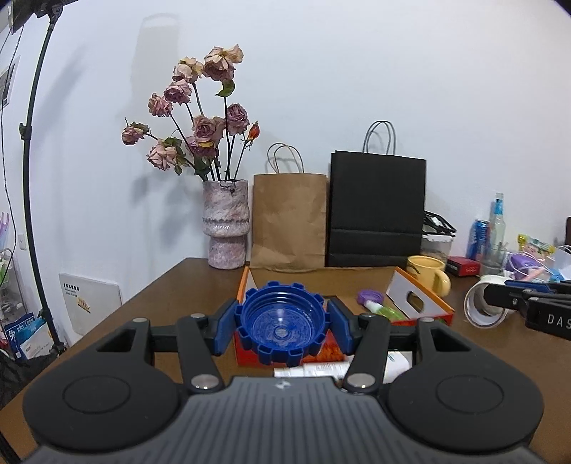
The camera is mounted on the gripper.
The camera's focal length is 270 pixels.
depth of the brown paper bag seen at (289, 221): 706 mm
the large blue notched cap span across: 47 mm
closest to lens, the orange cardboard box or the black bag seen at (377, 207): the orange cardboard box
